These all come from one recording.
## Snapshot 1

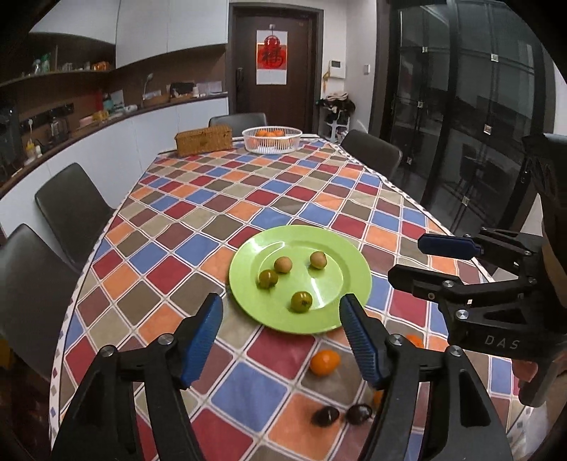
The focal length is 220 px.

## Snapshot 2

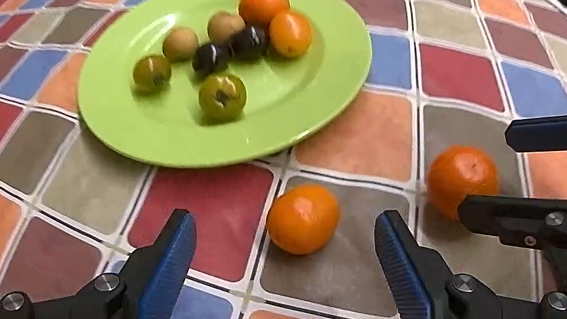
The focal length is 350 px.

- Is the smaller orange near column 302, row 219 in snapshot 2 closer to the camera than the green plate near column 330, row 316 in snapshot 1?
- yes
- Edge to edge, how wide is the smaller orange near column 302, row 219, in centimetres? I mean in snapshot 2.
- ~3.2 centimeters
